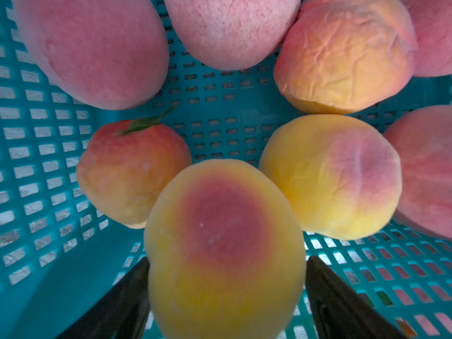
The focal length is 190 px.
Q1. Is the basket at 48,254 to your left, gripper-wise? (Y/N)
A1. Y.

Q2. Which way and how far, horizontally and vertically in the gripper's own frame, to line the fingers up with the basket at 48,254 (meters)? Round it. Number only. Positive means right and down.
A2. -0.12, 0.02

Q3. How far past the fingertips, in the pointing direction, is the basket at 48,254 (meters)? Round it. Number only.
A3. 0.02

